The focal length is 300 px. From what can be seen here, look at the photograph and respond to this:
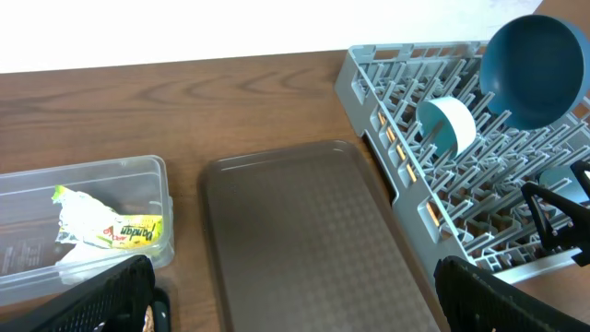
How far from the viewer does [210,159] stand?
0.527 m

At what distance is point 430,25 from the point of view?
799 mm

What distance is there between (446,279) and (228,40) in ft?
2.227

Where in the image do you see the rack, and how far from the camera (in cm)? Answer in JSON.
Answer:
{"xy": [433, 212], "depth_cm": 47.3}

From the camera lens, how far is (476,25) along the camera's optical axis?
85.2 cm

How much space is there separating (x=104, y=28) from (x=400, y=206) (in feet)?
2.095

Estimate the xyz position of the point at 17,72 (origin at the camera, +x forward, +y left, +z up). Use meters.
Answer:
(0.574, 0.541, 0.182)

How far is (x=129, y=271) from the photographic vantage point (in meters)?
0.082

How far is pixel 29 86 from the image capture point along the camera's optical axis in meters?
0.559

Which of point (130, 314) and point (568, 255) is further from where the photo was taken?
point (568, 255)

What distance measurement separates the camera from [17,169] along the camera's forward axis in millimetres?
465

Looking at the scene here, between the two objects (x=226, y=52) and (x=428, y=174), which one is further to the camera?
(x=226, y=52)

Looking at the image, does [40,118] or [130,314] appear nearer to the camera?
[130,314]

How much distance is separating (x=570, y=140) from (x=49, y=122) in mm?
1045

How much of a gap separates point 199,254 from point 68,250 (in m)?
0.173

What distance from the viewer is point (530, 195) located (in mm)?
368

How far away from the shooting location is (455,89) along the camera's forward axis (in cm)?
70.5

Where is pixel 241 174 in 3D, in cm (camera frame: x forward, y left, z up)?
(51.7, 9.6, -1.4)
